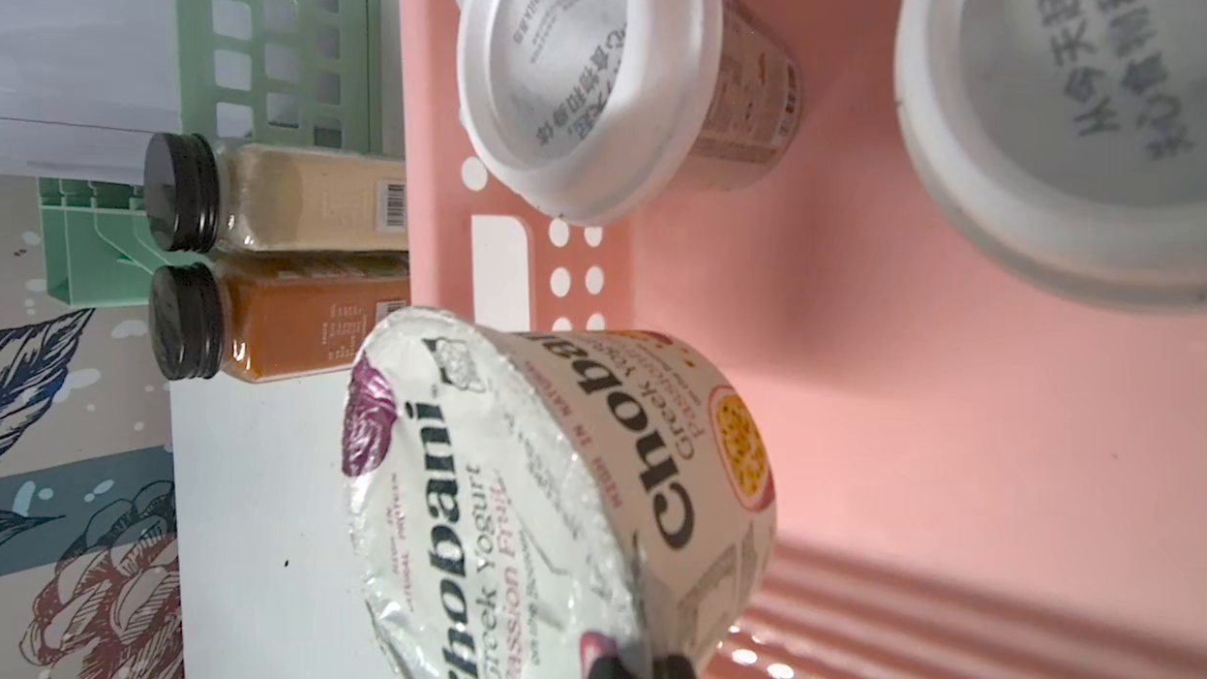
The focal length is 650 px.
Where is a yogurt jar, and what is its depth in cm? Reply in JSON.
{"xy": [627, 85], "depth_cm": 12.9}
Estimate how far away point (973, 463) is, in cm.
16.6
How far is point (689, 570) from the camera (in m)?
0.10
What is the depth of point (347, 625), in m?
0.40
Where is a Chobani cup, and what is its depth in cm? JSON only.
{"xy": [557, 469], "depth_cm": 9.3}
